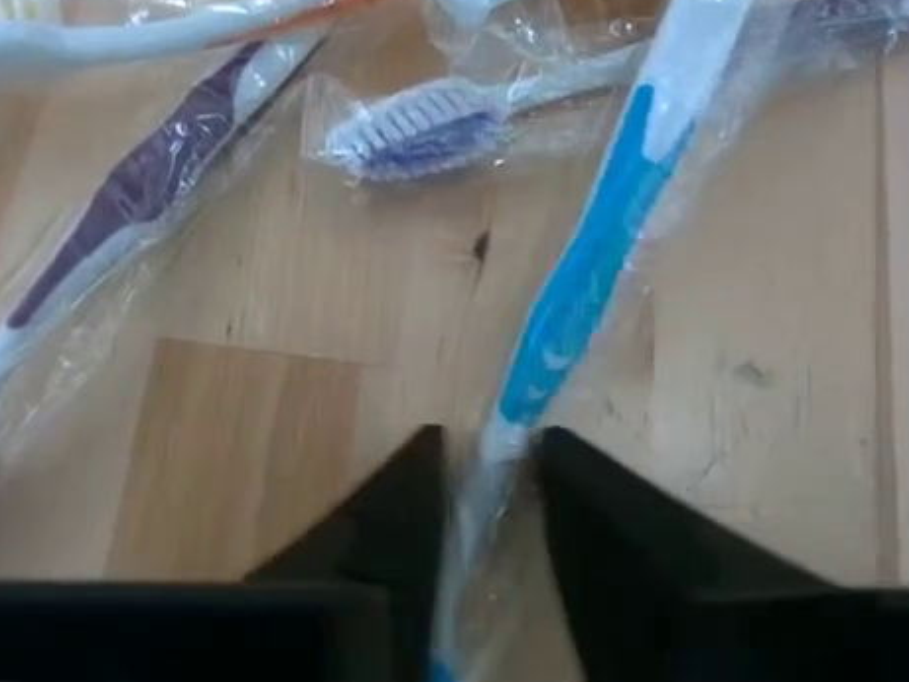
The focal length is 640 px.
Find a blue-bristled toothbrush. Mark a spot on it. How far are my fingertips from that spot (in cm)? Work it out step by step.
Where the fingertips would meet: pixel (496, 452), depth ~ 10.9 cm
Blue-bristled toothbrush: pixel (702, 56), depth ~ 10.5 cm
Forward = object depth - fingertip depth = 10.5 - 10.9 = -0.4 cm
Right of the fingertips ~ 3.4 cm
Down from the fingertips ~ -6.6 cm
Distance = sqrt(forward**2 + right**2 + down**2) = sqrt((-0.4)**2 + 3.4**2 + (-6.6)**2) = 7.4 cm
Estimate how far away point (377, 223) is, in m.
0.113
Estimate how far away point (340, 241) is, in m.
0.112
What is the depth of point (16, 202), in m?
0.111
